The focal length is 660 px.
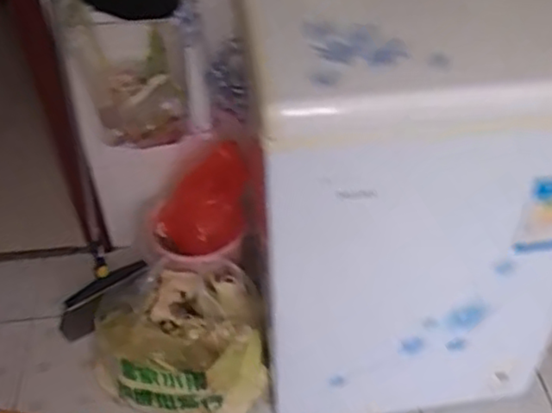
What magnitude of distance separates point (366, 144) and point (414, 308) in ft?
1.324

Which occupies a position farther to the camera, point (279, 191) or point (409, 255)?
point (409, 255)

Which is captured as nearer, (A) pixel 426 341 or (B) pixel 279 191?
(B) pixel 279 191

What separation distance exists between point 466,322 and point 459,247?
204mm

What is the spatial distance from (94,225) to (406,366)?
1.029 meters

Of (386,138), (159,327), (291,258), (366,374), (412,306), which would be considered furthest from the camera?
(159,327)

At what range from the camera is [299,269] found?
1.073 m

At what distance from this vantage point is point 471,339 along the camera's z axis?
122.8 cm

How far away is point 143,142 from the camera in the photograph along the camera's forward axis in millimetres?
1540

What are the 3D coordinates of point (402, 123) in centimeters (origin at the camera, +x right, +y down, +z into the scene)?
(17.2, -11.2, 88.3)

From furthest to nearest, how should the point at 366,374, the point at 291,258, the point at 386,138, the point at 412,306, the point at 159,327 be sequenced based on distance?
the point at 159,327 → the point at 366,374 → the point at 412,306 → the point at 291,258 → the point at 386,138

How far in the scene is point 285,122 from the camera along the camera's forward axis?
843mm

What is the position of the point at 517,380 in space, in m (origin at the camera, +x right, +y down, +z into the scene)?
(0.505, 0.364, 1.344)

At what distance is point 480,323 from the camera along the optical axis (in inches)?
47.08

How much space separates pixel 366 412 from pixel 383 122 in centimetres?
74.3

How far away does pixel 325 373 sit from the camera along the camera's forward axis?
1.274 meters

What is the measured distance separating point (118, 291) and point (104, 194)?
1.144ft

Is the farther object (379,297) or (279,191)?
(379,297)

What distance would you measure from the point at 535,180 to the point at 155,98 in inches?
31.98

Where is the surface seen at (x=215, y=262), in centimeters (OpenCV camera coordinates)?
(-13.8, 12.8, 150.7)

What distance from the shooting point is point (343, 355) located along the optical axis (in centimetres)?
124.1

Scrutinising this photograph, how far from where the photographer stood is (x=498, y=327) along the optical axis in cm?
120.3

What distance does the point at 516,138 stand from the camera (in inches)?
35.69
